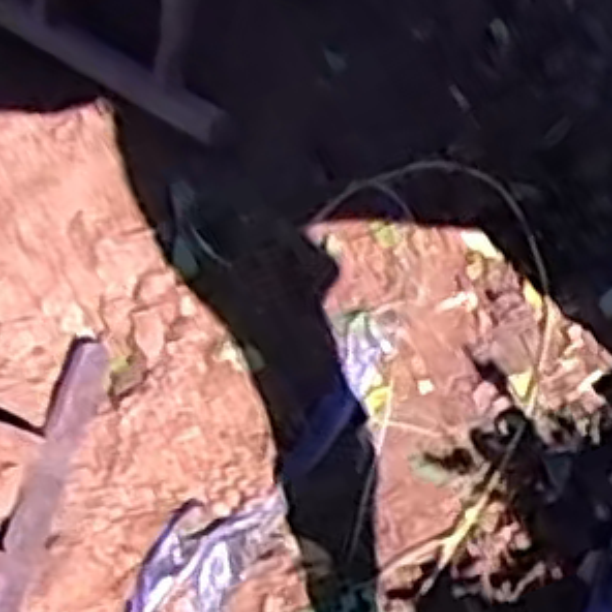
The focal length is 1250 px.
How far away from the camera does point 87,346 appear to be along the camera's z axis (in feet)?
3.680

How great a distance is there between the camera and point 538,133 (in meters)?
1.256

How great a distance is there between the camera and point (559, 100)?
50.38 inches

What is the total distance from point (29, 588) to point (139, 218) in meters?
0.343

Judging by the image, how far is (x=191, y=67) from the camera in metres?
1.235

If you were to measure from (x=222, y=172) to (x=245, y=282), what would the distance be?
128 mm

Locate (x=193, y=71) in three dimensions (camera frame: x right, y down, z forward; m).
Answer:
(-0.111, -0.232, 1.237)

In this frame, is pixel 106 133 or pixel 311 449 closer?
pixel 311 449

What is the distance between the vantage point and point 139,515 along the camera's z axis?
106.9 centimetres

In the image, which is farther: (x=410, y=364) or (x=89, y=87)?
(x=89, y=87)

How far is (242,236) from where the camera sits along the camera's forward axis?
3.883ft

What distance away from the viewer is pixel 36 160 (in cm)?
123.8

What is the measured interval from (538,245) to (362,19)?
11.48 inches

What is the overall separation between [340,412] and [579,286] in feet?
0.880

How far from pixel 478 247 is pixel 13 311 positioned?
0.438m

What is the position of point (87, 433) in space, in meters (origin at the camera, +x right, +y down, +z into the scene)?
(-0.183, 0.107, 1.097)

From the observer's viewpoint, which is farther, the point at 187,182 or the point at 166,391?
the point at 187,182

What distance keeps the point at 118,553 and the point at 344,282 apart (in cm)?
30.9

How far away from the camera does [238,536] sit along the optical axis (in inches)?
43.02

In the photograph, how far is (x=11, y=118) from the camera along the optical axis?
4.140 feet

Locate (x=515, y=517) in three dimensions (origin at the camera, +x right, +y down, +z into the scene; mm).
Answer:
(190, 191, 1133)
